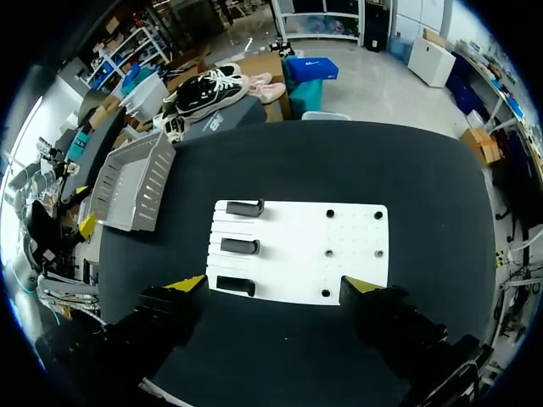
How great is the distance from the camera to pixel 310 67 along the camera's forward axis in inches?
34.74

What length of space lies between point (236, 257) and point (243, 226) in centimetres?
5.2

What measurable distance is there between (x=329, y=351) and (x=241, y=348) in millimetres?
150

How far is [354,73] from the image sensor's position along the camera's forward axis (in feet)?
4.496

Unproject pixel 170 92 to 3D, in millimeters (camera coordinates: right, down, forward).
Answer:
(-1070, -1224, 1281)

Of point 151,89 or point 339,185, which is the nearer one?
point 339,185

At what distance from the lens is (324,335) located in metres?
0.227

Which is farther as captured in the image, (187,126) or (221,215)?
(187,126)

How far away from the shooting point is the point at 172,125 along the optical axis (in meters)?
0.643

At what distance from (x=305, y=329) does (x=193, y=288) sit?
228mm

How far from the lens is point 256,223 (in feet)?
0.955

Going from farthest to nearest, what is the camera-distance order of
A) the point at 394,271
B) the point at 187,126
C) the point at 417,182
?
the point at 187,126 → the point at 417,182 → the point at 394,271

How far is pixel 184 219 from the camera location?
0.333 metres

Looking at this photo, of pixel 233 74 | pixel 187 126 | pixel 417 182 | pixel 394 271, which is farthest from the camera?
pixel 187 126

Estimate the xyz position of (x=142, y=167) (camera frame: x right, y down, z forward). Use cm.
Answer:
(-40.1, -13.8, 42.2)

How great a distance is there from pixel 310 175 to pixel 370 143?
0.480 ft

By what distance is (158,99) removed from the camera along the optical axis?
1122 mm

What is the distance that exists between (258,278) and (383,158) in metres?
0.312

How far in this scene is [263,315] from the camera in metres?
0.255

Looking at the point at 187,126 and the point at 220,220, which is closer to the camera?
the point at 220,220

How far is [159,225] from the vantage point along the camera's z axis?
346 mm

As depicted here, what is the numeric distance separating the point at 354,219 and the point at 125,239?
555 millimetres

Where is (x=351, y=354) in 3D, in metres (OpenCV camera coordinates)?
(0.125, 0.232, 0.206)
